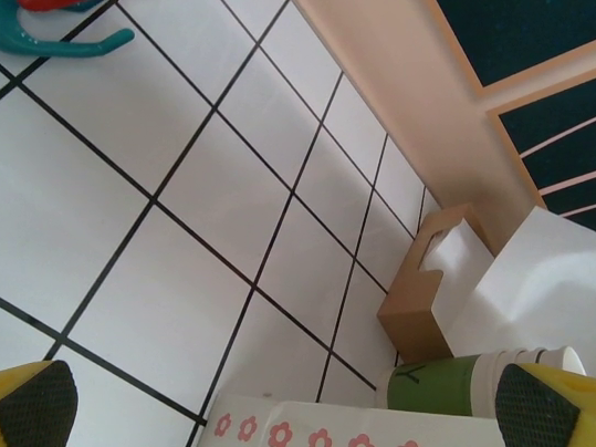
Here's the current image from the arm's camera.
Depth to the spot at pixel (x=455, y=270), please.
Options: 49.5 centimeters | 83.6 centimeters

49.5 centimeters

What's the distance from my viewpoint to the spot at pixel (x=80, y=243)?
Options: 48.7 centimeters | 11.6 centimeters | 23.7 centimeters | 5.7 centimeters

23.7 centimeters

Tell me if the spot at pixel (x=243, y=28) is farther away than the spot at pixel (x=6, y=319).
Options: Yes | No

Yes

